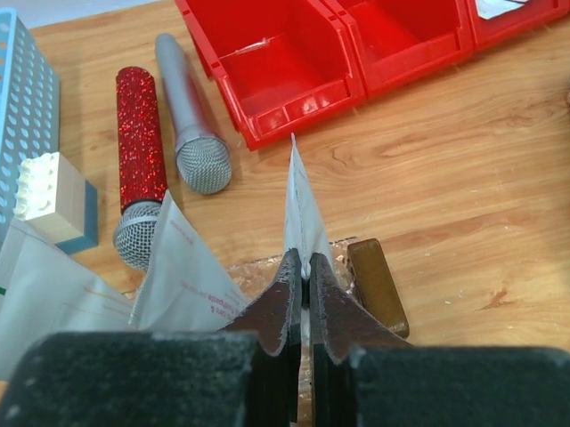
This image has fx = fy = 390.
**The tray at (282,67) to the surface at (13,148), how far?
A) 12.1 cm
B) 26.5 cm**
B) 26.5 cm

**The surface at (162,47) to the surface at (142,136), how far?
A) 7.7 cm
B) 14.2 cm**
B) 14.2 cm

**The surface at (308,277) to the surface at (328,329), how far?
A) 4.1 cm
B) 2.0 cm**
A) 4.1 cm

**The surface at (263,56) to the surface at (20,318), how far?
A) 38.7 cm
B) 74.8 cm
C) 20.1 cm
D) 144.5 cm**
A) 38.7 cm

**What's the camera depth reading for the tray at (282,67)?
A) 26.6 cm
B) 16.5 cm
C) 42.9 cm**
C) 42.9 cm

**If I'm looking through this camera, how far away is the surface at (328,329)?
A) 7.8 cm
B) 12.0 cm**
A) 7.8 cm

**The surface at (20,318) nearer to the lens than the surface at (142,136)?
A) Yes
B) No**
A) Yes

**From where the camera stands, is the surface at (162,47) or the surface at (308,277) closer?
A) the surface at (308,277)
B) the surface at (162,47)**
A) the surface at (308,277)

